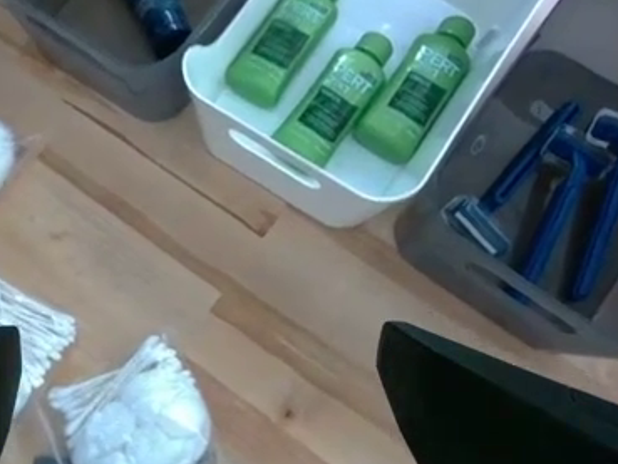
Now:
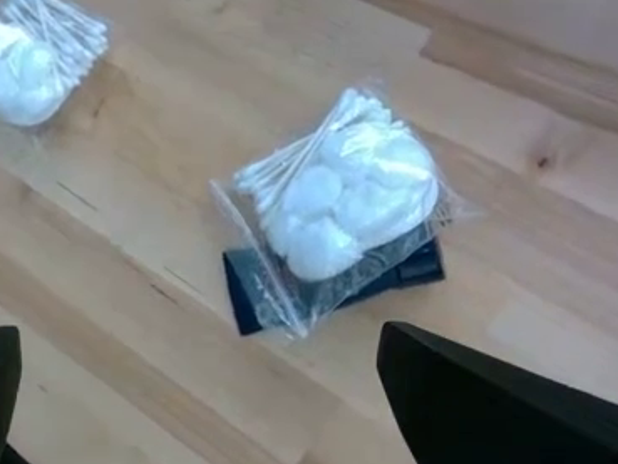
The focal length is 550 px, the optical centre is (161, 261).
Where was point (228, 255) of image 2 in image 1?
[37, 462]
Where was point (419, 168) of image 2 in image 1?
[194, 422]
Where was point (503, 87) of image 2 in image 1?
[266, 350]
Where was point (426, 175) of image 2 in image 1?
[198, 429]
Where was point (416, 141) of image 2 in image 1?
[196, 393]
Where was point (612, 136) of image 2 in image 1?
[334, 401]
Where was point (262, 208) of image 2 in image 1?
[69, 430]
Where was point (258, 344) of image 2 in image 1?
out of view
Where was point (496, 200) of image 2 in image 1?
[255, 440]
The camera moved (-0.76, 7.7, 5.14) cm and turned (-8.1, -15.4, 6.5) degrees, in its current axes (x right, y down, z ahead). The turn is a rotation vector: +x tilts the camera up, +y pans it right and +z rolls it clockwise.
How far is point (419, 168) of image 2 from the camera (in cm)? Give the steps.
Match in image 1: (194, 422)
Lens distortion: small
Without the rotation = (194, 422) rotated by (8.1, 15.4, -6.5) degrees = (360, 333)
Disparity in y = 333 - 168 = 165 px
Pixels from centre = 333 - 261 = 72 px
Depth = (focal length × move down - pixels from centre × move ahead) / disparity = (550 × 7.7 - 72 × 5.14) / 165 = (4235 - 370.08) / 165 = 3864.92 / 165 = 23.4 cm
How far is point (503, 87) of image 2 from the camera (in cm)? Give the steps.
Match in image 1: (266, 350)
Lens distortion: small
Without the rotation = (266, 350) rotated by (8.1, 15.4, -6.5) degrees = (435, 254)
Disparity in y = 254 - 87 = 167 px
Pixels from centre = 254 - 261 = -7 px
Depth = (focal length × move down - pixels from centre × move ahead) / disparity = (550 × 7.7 - (-7) × 5.14) / 167 = (4235 - (-35.98)) / 167 = 4270.98 / 167 = 25.6 cm
